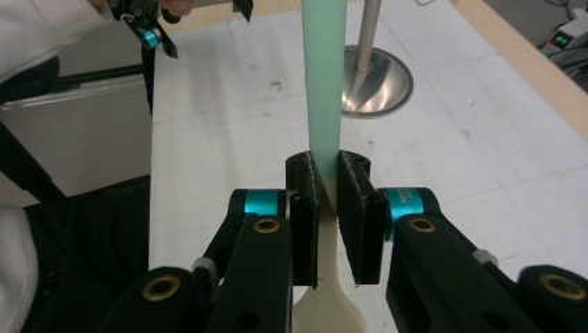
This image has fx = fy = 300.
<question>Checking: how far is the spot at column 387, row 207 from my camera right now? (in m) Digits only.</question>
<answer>0.074</answer>
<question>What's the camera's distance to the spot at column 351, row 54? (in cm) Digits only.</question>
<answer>43.4</answer>
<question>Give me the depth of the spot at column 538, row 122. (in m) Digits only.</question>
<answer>0.371</answer>
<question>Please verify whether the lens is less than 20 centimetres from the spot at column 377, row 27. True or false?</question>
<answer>false</answer>
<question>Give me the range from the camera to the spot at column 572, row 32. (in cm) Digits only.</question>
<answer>125.2</answer>
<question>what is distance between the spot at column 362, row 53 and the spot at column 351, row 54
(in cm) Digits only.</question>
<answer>5.4</answer>
